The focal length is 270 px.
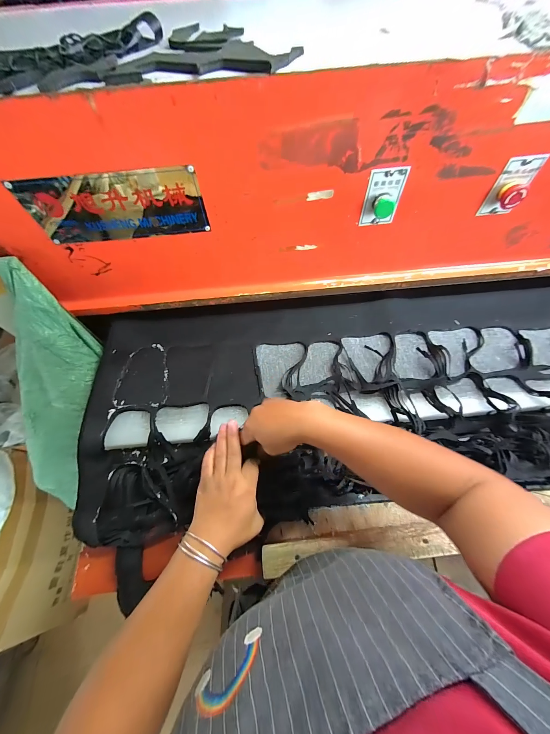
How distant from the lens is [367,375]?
55.8 centimetres

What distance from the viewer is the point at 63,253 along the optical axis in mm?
489

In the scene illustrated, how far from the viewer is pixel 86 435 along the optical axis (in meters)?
0.50

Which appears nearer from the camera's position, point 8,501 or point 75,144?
point 75,144

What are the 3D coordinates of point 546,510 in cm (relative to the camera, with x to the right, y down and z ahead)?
(24.4, 12.9, 23.9)

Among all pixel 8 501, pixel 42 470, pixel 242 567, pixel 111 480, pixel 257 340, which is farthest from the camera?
pixel 8 501

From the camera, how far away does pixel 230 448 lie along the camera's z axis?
391mm

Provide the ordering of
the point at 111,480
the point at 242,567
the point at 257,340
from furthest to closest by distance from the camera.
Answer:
1. the point at 257,340
2. the point at 111,480
3. the point at 242,567

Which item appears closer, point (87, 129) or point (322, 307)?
point (87, 129)

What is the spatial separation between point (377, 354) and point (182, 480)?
0.46 meters

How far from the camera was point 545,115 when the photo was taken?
1.171ft

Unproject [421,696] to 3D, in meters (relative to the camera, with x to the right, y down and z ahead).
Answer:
(0.083, 0.187, 0.151)

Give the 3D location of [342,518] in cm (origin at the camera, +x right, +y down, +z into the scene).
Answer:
(11.4, 25.7, 45.4)

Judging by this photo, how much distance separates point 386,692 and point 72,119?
2.012 ft

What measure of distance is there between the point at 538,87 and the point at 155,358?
722 millimetres

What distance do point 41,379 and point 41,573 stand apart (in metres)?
0.85

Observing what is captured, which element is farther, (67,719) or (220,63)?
(220,63)

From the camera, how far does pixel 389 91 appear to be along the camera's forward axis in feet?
1.07

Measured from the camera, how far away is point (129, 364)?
57.8cm

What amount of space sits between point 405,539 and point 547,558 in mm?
248

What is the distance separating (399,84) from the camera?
32.2 centimetres

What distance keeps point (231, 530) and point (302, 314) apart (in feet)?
1.46

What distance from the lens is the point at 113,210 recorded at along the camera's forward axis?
1.412ft
